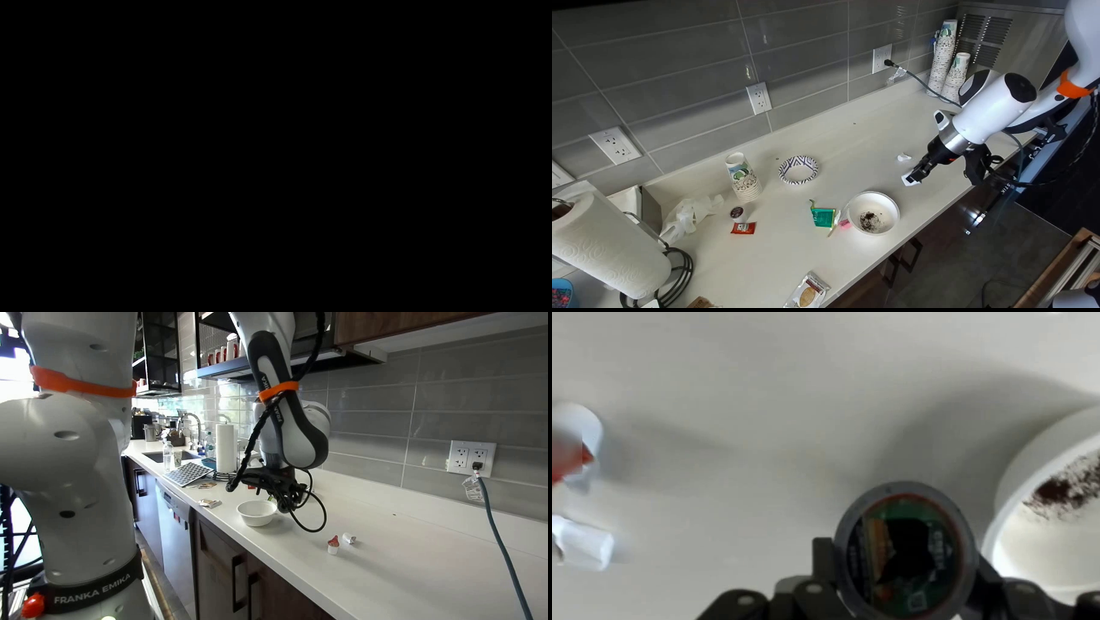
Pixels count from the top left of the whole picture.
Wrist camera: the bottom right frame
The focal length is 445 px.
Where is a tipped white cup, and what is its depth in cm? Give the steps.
Pixel: (584, 545)
Edge pixels: (568, 564), (581, 523)
Span in the image = √((581 − 568)² + (564 − 523)²) = 43 px
Real span ≈ 2.8 cm
Depth = focal length × real span ÷ span in the image = 445 × 2.8 ÷ 43 = 29.0 cm
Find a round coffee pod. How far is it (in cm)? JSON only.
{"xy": [903, 606], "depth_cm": 14.5}
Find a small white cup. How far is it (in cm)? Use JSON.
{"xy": [582, 421], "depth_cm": 23.0}
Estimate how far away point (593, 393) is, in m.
0.23
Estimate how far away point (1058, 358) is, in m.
0.23
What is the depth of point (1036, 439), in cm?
25.3
